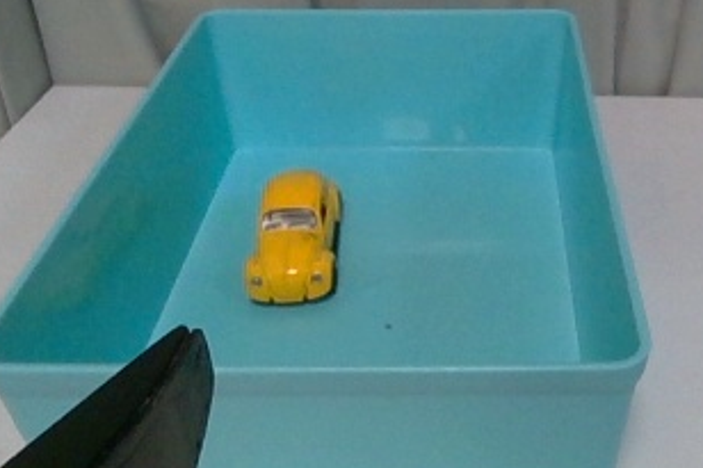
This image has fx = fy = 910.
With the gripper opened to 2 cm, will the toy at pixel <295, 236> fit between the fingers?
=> No.
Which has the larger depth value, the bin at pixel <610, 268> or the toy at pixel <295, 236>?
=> The toy.
